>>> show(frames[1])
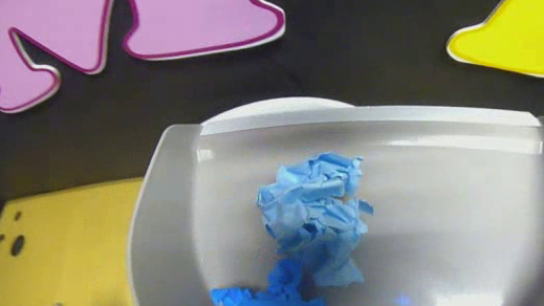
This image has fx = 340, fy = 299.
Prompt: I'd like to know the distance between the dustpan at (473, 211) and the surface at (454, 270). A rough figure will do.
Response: around 0.03 m

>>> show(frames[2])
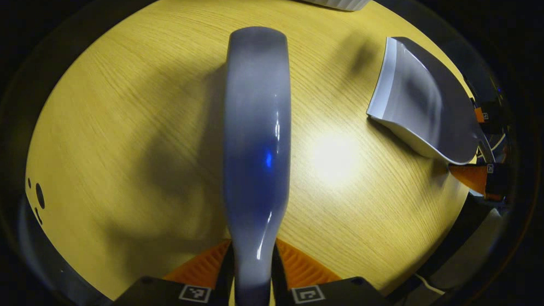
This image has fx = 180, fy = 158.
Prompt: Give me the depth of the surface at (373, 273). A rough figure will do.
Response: around 0.17 m

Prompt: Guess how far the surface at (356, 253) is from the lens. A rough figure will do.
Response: around 0.16 m

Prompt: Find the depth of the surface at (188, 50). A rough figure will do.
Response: around 0.13 m

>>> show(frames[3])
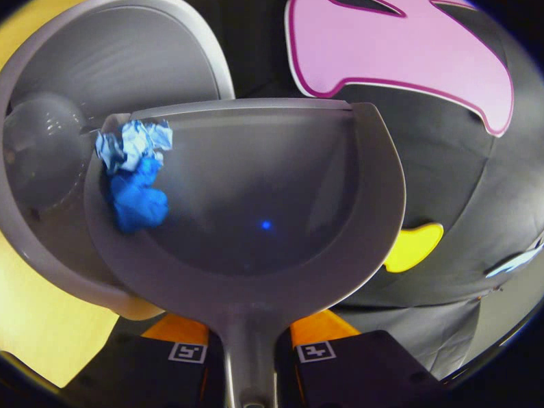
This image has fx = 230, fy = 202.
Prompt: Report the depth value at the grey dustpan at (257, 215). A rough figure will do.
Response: around 0.15 m

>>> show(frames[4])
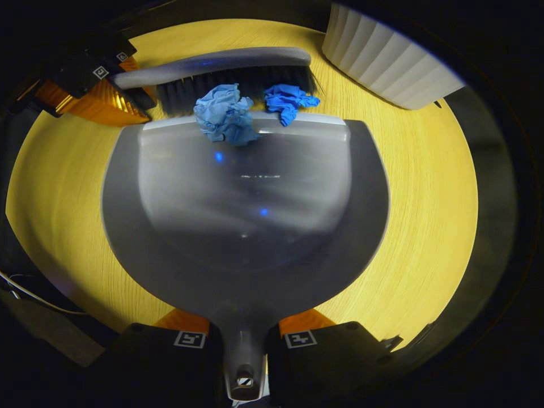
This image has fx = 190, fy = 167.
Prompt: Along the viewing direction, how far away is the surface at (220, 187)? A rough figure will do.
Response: around 0.13 m

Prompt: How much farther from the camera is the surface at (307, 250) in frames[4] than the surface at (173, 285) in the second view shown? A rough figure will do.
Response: 0.08 m

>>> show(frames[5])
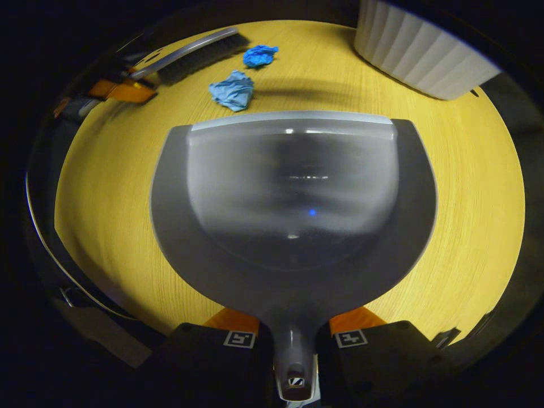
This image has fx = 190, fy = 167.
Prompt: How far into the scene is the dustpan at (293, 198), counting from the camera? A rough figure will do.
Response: around 0.13 m

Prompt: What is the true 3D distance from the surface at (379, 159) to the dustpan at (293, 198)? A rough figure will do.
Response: around 0.08 m

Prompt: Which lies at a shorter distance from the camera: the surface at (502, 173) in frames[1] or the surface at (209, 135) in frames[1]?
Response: the surface at (502, 173) in frames[1]

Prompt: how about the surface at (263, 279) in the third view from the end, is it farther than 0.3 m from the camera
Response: nope

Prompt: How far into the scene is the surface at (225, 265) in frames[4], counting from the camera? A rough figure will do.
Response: around 0.13 m

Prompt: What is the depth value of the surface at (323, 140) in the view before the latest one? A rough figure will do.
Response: around 0.14 m

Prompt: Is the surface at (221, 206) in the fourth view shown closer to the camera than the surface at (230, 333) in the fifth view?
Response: nope

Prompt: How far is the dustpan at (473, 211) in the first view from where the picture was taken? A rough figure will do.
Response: around 0.13 m

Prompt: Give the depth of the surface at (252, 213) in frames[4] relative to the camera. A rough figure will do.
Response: around 0.13 m

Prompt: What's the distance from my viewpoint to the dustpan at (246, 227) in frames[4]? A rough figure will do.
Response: around 0.13 m

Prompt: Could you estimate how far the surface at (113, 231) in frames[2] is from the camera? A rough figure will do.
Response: around 0.13 m

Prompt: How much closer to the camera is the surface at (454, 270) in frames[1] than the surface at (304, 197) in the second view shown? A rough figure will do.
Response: 0.03 m

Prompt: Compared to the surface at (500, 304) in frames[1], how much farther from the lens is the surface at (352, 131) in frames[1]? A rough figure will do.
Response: around 0.06 m

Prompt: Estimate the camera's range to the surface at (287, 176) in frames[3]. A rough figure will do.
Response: around 0.15 m

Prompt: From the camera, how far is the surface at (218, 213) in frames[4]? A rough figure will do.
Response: around 0.13 m

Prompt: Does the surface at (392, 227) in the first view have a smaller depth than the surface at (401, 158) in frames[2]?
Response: yep

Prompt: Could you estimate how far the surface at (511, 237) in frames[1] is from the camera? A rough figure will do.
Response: around 0.11 m

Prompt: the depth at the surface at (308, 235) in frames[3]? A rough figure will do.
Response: around 0.14 m

